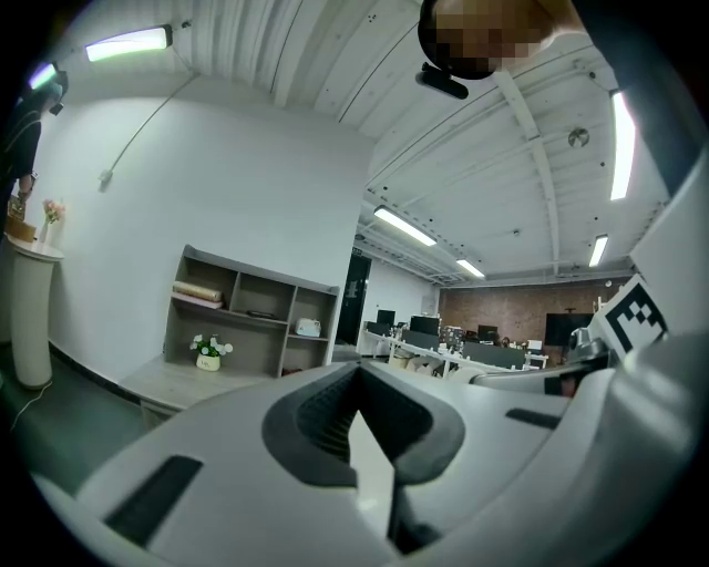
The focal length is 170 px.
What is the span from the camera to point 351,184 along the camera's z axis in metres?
1.196

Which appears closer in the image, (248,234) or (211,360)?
(211,360)

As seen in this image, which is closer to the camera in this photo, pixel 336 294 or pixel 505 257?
pixel 336 294

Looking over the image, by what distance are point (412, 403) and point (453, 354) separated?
2566mm

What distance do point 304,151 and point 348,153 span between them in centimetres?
39.1

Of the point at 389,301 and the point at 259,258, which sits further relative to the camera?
the point at 389,301

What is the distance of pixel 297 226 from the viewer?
0.973m

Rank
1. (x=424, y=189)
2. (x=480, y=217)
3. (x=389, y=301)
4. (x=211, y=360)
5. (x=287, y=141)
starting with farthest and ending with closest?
(x=389, y=301), (x=480, y=217), (x=424, y=189), (x=287, y=141), (x=211, y=360)

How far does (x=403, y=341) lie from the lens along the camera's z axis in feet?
9.214

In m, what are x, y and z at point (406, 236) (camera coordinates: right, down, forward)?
(0.999, -0.921, 3.140)

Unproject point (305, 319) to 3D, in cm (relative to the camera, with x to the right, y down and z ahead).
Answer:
(-28.2, 20.6, 90.8)

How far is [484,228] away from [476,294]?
2857 millimetres

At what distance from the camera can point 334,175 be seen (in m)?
1.117

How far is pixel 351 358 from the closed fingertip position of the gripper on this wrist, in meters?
3.848

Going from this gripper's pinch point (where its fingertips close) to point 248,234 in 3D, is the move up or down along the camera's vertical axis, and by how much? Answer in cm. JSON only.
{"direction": "up", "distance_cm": 32.9}

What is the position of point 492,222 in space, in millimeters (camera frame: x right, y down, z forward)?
(2115, -945, 2064)

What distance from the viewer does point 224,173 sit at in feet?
2.433

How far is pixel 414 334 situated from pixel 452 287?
3184 mm

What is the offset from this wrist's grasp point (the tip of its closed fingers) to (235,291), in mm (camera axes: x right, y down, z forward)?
(-582, -12, 592)

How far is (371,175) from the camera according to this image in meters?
1.858

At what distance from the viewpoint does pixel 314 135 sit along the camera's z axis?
3.412 feet

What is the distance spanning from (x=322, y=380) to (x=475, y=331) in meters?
5.478

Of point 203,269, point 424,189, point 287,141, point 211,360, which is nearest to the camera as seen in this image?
point 211,360

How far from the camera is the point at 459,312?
469.6 centimetres

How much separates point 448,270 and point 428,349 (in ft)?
9.353

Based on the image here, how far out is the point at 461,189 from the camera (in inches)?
67.11

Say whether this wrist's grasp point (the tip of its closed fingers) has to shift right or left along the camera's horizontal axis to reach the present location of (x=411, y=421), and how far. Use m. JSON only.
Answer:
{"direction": "right", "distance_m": 0.018}
